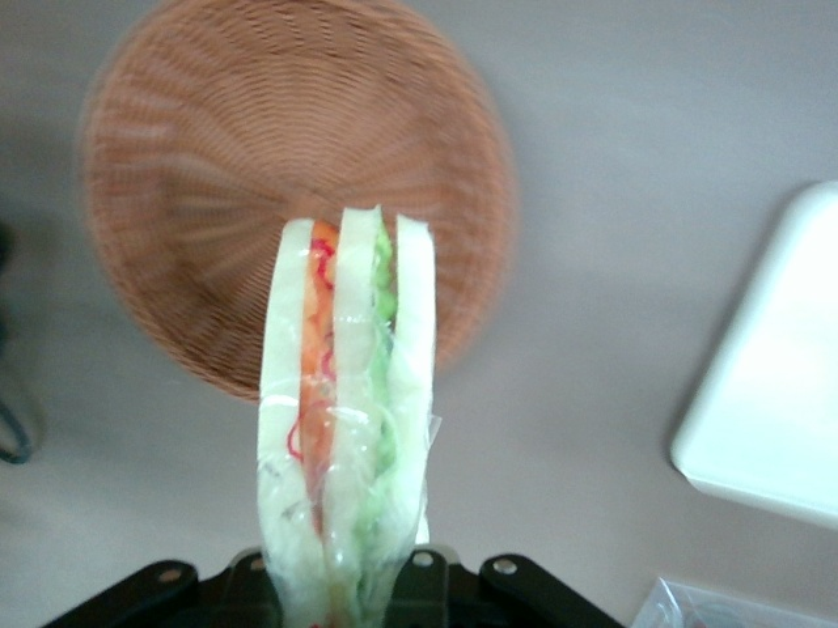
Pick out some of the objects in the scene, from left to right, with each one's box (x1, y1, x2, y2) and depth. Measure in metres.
1. black cable: [0, 399, 33, 464]; 0.473 m
2. brown wicker basket: [84, 0, 516, 400]; 0.369 m

